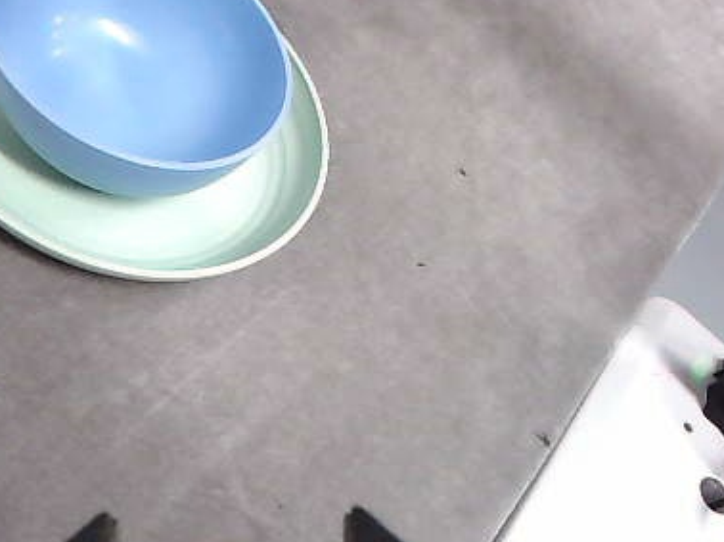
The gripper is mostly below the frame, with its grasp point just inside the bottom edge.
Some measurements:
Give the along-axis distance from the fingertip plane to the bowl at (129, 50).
That'd be 34.5 centimetres.
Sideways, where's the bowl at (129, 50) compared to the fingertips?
Probably 5.3 centimetres left.
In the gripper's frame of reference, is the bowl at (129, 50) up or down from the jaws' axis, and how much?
4.9 centimetres up in the tool frame.
